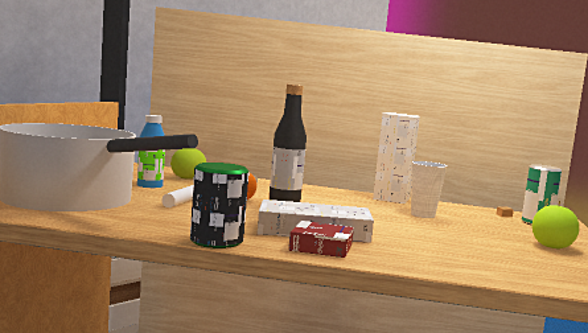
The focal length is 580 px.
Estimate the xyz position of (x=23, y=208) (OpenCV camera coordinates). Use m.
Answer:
(-0.408, 0.065, 0.975)

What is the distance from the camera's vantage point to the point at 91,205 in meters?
0.99

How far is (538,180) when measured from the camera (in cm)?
112.2

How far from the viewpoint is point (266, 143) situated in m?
1.62

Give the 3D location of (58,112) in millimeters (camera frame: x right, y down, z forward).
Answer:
(-467, -107, 1278)

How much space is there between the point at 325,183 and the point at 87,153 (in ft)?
2.44

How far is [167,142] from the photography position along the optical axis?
35.99 inches

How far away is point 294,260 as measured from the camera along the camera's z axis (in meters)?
0.80

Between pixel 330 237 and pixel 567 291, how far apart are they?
33.5cm

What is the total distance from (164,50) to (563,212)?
1.14 metres

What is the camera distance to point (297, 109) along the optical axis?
1.08 m

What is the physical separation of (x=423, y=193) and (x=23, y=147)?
67.8cm

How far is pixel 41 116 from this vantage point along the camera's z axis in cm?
122.9

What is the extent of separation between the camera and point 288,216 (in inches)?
36.03

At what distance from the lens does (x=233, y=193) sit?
82.5cm

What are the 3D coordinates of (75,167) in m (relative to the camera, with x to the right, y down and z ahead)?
(-0.329, 0.002, 0.967)
